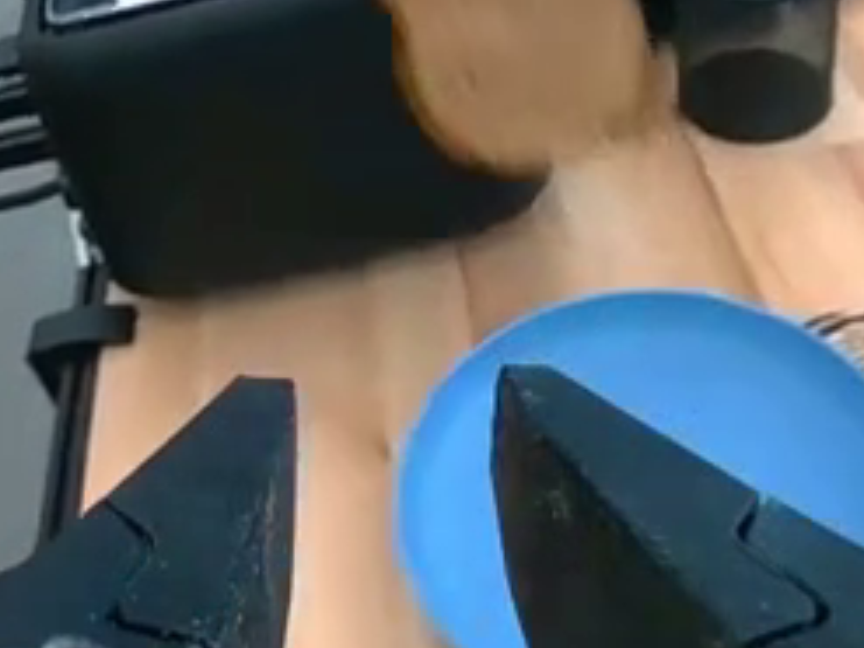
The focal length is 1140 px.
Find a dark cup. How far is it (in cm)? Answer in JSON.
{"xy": [753, 12], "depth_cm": 57.2}
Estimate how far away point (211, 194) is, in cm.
56.8
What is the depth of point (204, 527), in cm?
7.1
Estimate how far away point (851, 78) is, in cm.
63.1
